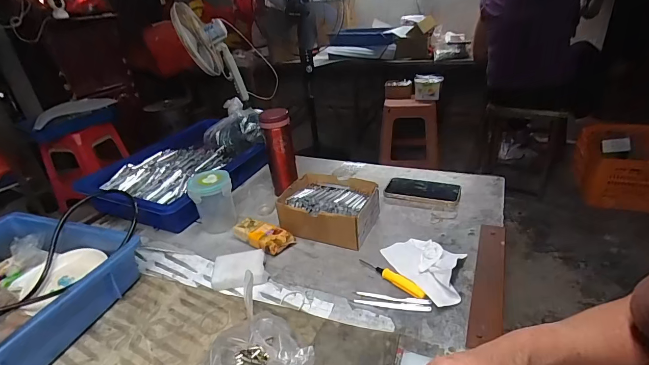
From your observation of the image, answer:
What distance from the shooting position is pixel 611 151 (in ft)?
4.910

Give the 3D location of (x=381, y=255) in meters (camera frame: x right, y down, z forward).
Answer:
(0.093, 0.118, 0.560)

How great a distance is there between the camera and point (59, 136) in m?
1.600

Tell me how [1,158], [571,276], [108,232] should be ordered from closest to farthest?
1. [108,232]
2. [571,276]
3. [1,158]

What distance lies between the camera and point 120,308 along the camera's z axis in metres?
0.514

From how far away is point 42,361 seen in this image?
431 mm

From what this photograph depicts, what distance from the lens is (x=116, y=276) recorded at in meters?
0.510

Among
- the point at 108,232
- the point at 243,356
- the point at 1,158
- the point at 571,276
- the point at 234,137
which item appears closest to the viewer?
the point at 243,356

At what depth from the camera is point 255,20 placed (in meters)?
1.950

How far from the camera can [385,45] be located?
173.7 cm

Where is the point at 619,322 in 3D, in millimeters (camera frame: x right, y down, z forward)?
(264, 126, 310)

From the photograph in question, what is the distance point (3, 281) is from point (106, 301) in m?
0.195

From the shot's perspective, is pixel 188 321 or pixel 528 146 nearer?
pixel 188 321

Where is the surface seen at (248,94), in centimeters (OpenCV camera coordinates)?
(-45.1, -52.4, 206.0)

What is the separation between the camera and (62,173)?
1.777 meters

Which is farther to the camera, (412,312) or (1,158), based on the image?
(1,158)

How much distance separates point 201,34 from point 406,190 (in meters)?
1.516

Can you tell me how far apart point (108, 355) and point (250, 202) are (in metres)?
0.339

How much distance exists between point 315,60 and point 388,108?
566mm

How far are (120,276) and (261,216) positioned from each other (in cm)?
26.8

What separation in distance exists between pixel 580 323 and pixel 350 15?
219.7cm

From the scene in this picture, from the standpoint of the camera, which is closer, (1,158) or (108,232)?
(108,232)

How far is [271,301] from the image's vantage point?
50.2 cm
